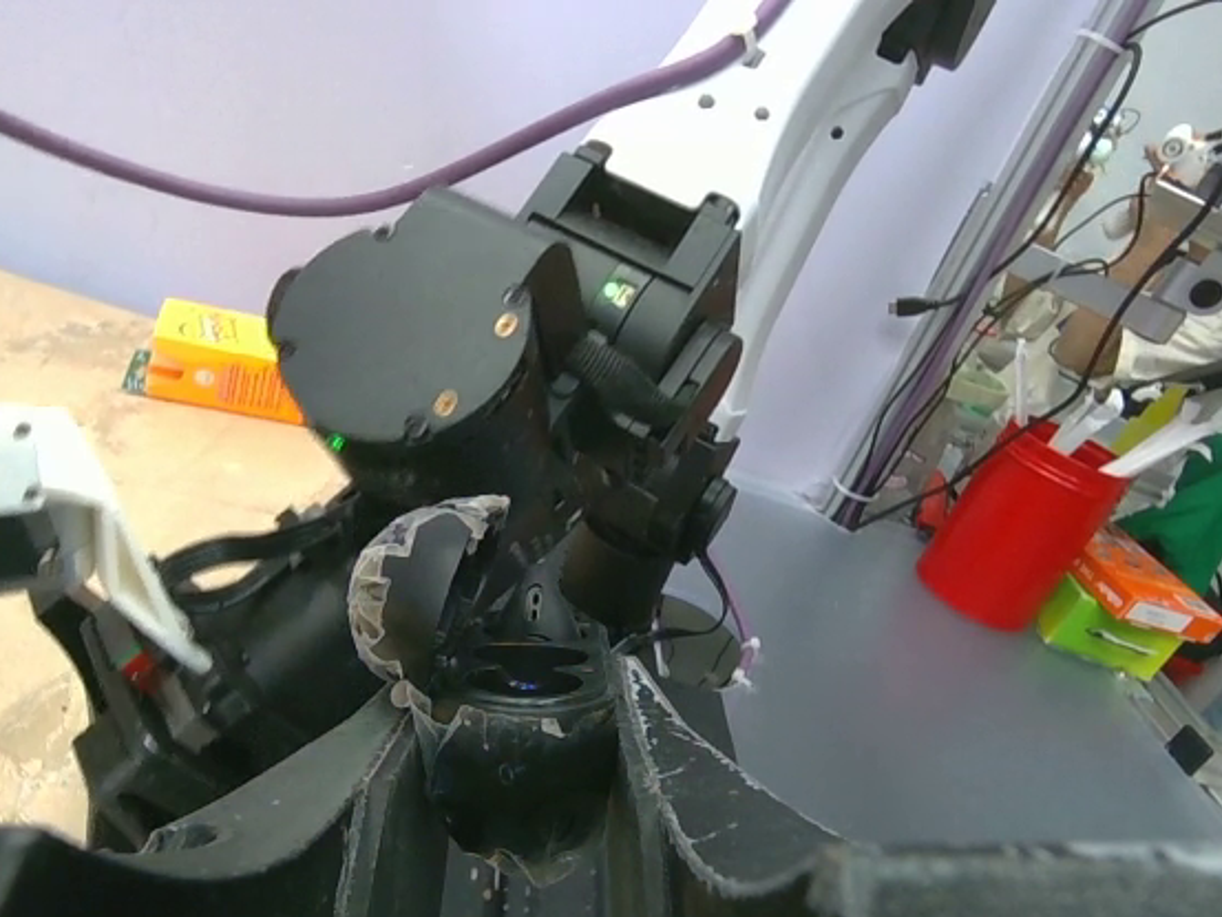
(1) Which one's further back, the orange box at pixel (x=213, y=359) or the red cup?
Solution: The red cup, it's more distant.
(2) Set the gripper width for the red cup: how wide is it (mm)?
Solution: Somewhere near 97 mm.
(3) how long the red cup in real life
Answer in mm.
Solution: 153 mm end to end.
